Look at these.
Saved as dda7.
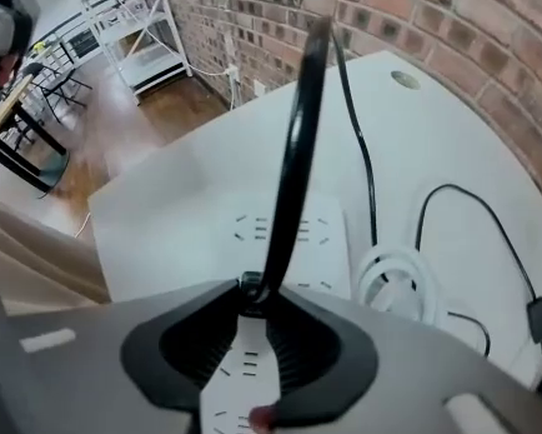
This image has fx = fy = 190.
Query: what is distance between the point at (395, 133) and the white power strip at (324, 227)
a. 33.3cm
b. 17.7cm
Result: b
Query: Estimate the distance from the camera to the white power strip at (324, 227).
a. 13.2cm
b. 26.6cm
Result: a
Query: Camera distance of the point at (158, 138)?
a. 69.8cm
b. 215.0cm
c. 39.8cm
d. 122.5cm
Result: d
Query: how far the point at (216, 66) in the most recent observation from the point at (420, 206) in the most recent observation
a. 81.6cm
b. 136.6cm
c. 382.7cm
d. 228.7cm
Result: b
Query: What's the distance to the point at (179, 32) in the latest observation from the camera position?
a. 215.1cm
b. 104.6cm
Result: b
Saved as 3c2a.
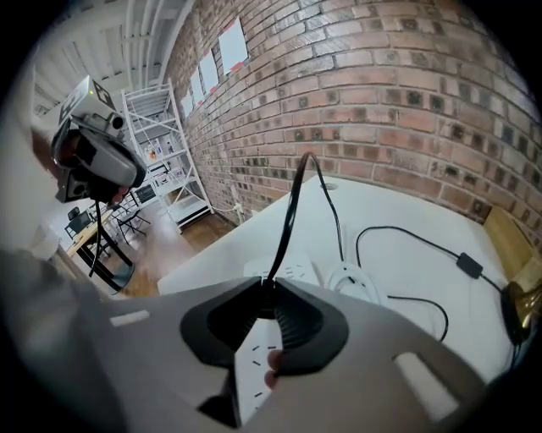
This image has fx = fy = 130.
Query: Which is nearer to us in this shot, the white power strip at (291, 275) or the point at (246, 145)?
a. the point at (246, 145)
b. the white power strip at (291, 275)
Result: b
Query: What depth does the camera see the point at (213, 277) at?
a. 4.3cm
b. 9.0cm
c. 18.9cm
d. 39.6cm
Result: c
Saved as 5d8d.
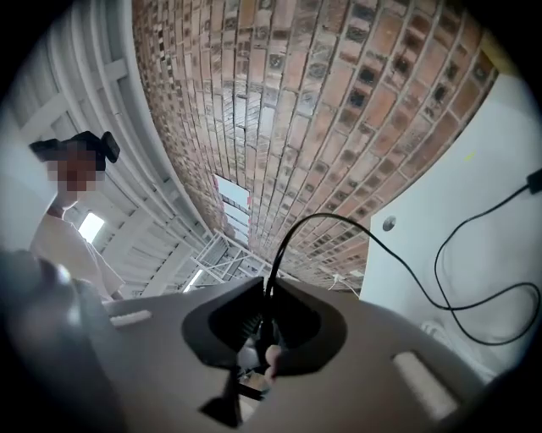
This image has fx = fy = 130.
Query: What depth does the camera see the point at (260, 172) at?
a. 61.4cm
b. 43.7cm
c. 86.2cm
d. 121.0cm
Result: a
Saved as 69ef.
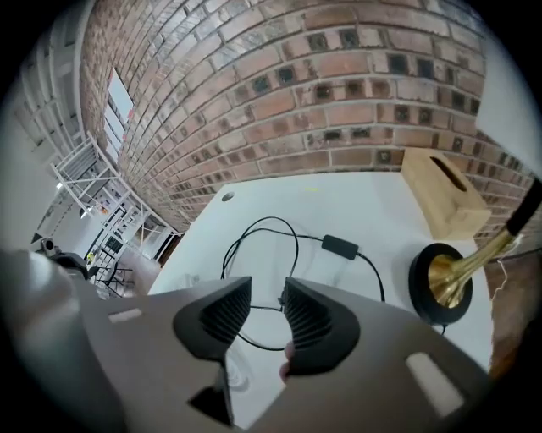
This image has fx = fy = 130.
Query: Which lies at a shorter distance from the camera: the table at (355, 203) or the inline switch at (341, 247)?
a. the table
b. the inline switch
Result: b
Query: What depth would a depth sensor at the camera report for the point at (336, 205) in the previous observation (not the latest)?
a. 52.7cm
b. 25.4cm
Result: a
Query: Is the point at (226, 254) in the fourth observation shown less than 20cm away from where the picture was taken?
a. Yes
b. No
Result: b
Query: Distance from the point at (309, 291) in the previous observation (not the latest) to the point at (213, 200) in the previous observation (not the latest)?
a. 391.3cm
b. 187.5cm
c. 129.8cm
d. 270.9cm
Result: c
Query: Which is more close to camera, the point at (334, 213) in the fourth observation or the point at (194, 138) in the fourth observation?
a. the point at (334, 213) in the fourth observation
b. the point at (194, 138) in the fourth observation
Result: a
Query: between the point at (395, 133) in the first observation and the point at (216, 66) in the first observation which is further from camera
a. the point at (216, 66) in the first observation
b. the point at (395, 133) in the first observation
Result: a
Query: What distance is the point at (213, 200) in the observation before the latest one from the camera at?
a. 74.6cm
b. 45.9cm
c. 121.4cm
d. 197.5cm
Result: c
